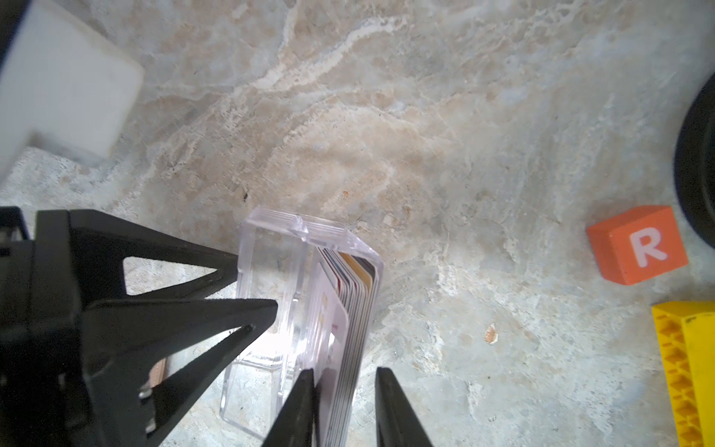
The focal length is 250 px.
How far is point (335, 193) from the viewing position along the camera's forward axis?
0.158 metres

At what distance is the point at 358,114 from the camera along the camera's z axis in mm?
151

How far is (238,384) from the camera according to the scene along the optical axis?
184 millimetres

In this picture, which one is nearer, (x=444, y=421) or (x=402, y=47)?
(x=402, y=47)

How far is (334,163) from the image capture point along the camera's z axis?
0.156 meters

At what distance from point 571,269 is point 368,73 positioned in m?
0.161

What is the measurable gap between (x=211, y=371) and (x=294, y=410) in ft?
0.246

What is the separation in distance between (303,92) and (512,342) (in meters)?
0.195

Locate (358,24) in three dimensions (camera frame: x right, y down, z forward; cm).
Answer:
(0.7, -11.7, 14.4)

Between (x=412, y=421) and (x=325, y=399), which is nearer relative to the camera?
(x=412, y=421)

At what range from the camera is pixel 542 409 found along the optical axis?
0.527 feet

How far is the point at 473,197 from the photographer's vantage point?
14.9cm

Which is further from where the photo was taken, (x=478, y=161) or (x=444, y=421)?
(x=444, y=421)

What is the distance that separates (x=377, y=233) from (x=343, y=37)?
0.359 ft

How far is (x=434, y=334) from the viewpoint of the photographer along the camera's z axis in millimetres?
162

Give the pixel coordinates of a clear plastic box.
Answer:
(271,270)

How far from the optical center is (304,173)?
15.9cm

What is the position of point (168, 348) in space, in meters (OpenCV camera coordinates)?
(-0.067, 0.038, 0.094)
